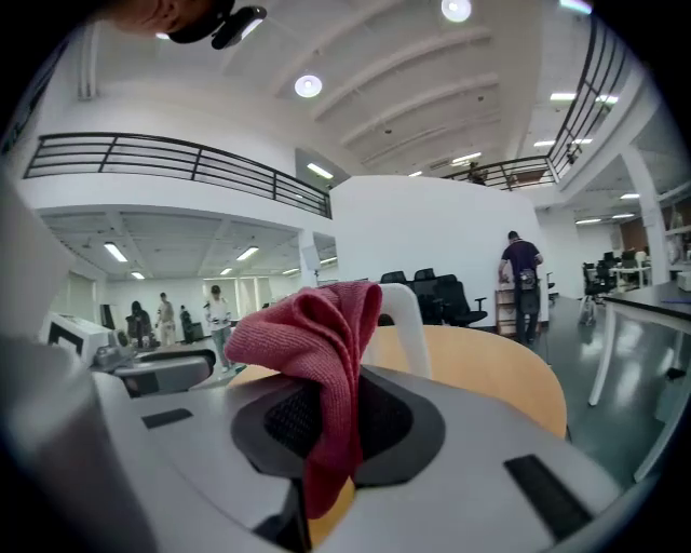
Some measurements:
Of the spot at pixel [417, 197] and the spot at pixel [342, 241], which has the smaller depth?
Should be the spot at pixel [417, 197].
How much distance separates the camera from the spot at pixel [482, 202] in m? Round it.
2.2 m, roughly.
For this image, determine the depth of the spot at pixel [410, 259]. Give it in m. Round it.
Roughly 3.0 m from the viewpoint.
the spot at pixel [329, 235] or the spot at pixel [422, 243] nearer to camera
The spot at pixel [422, 243] is nearer the lens.
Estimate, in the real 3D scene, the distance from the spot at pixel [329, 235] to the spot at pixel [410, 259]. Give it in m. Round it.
Approximately 2.0 m.
